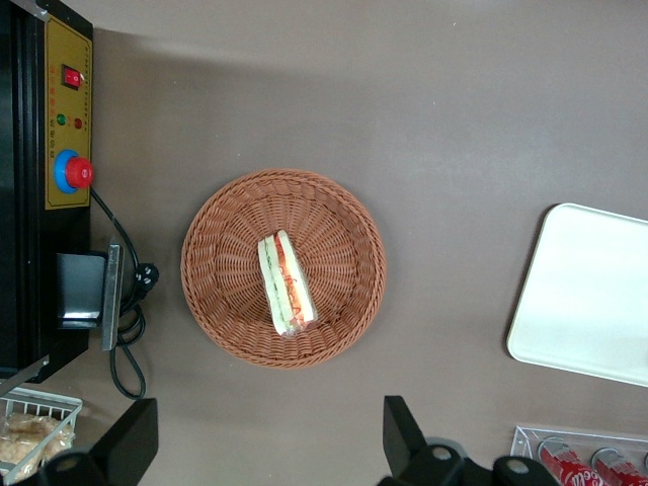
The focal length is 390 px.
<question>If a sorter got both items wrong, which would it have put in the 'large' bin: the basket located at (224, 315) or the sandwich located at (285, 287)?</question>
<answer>The sandwich.</answer>
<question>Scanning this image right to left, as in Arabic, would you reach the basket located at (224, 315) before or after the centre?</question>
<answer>After.</answer>
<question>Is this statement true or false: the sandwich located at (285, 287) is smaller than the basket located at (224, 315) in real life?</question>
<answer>True.</answer>
